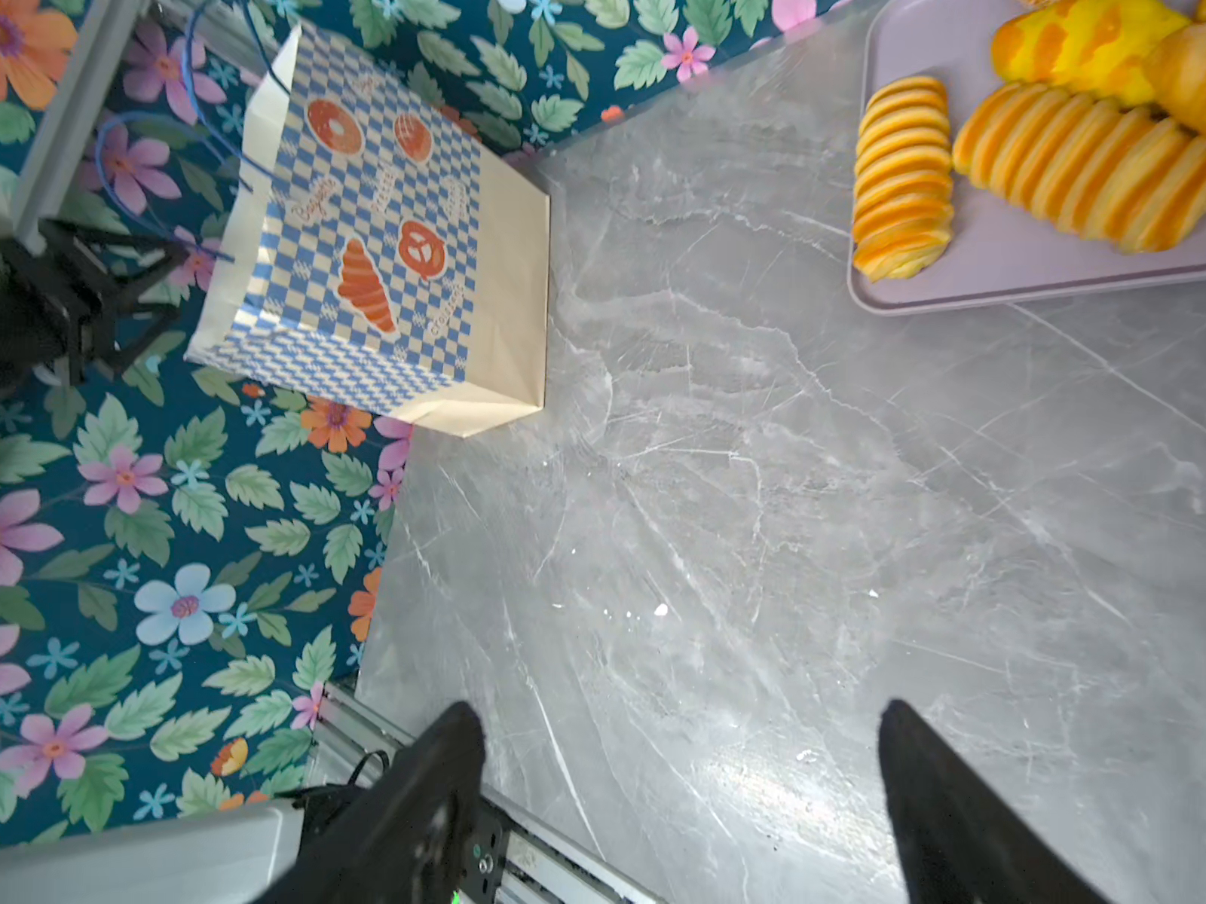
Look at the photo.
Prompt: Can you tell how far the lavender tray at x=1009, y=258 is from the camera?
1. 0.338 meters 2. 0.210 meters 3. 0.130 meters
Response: 1

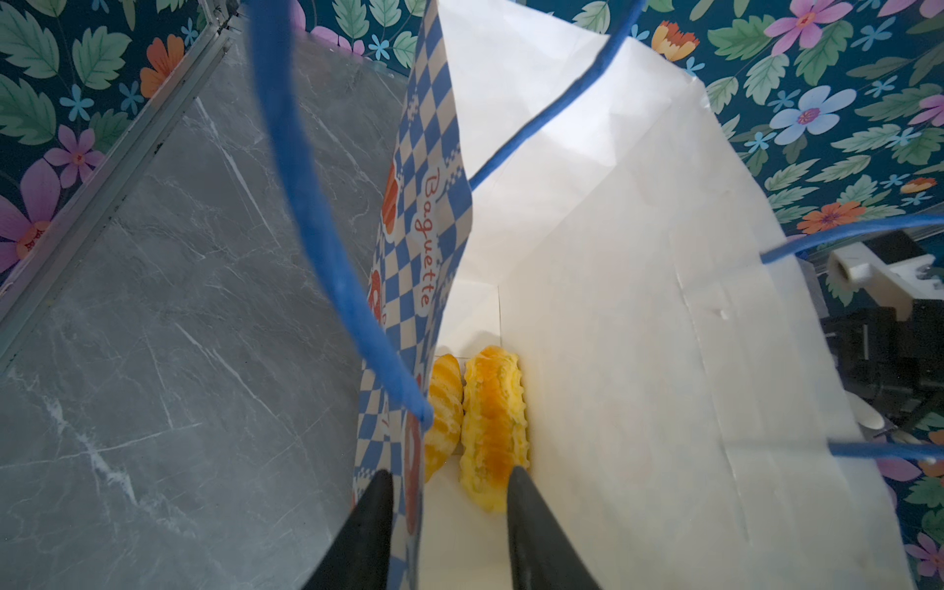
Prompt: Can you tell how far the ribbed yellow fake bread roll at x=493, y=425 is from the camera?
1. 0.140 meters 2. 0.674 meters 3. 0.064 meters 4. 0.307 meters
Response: 4

